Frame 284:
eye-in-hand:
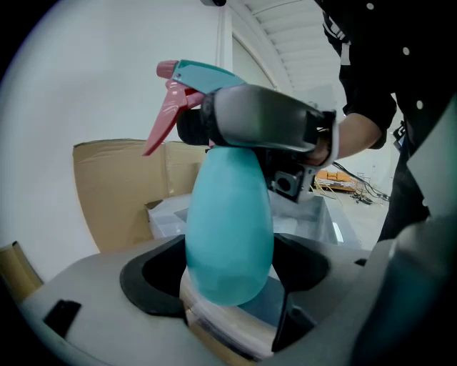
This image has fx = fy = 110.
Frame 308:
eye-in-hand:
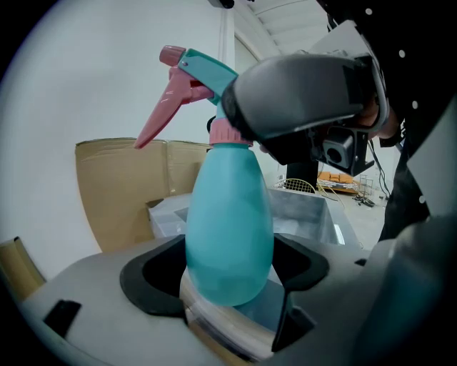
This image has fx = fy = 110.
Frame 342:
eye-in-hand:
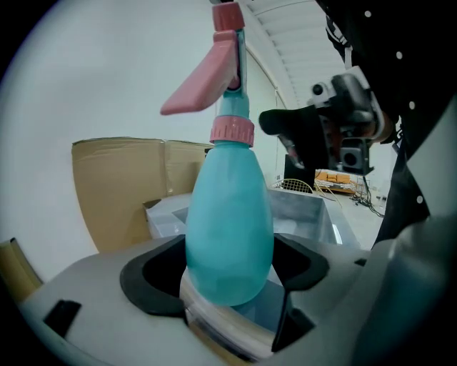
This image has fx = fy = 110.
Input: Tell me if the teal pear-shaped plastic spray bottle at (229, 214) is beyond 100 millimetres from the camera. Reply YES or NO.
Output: NO
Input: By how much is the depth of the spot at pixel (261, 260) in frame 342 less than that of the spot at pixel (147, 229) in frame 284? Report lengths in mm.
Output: 235 millimetres
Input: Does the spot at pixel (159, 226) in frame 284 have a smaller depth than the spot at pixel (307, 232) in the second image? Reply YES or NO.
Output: YES
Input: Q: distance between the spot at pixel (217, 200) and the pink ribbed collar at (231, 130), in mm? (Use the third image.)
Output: 50 millimetres
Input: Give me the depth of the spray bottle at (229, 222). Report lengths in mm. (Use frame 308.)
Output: 65 millimetres
